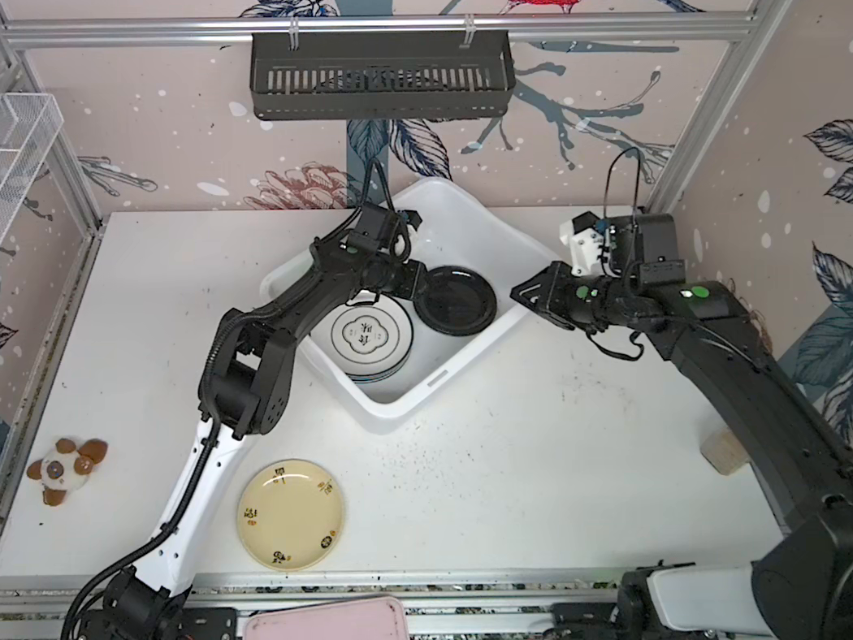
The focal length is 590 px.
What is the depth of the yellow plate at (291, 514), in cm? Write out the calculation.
Actual span ~ 15.1 cm
Endpoints: (252, 554), (330, 475)
Apparent span = sqrt((330 - 252)**2 + (554 - 475)**2) = 111 px
Distance = focal length * actual span / apparent span = 590 * 15.1 / 111 = 80.3 cm
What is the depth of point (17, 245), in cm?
102.4
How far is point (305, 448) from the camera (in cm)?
91.5
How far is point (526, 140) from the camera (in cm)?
114.5
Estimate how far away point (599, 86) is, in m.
1.062
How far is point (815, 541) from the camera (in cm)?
40.9
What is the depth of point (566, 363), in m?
1.009
